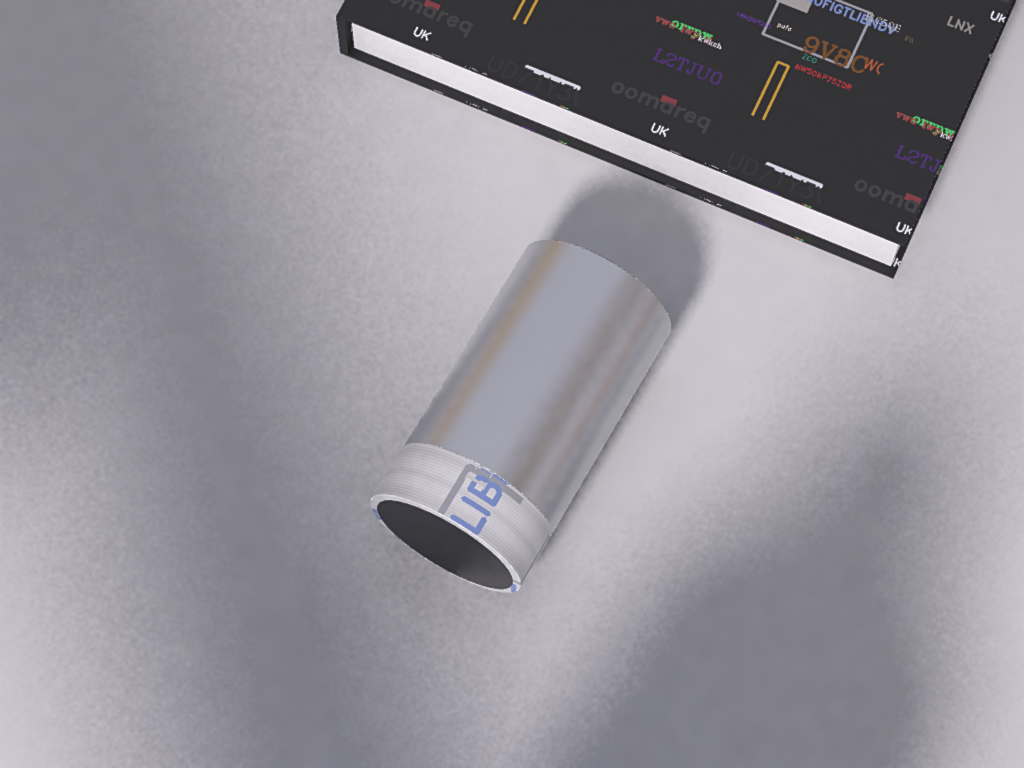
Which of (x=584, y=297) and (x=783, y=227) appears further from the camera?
(x=783, y=227)

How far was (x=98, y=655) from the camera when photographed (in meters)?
0.50

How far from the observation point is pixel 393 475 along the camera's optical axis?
1.598 feet

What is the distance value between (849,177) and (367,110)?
102mm

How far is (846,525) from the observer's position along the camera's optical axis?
511mm

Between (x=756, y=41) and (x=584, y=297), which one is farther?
(x=756, y=41)

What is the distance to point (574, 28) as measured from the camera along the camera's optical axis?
53.4cm

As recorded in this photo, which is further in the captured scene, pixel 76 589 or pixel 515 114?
pixel 515 114

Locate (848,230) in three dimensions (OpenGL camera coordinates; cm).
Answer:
(6.8, 3.1, -52.6)

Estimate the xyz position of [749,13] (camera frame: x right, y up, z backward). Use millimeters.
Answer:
(49, 77, -536)

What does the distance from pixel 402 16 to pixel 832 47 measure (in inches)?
3.49

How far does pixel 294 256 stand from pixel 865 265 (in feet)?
0.38

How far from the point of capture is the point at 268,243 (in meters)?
0.53

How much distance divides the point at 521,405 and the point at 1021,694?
0.11 meters

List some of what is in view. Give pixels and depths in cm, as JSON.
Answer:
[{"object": "battery", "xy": [522, 415], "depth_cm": 48.4}]

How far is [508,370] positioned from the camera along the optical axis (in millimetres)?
488

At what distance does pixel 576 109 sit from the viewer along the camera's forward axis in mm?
527

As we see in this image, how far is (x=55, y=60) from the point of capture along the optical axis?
1.804 feet
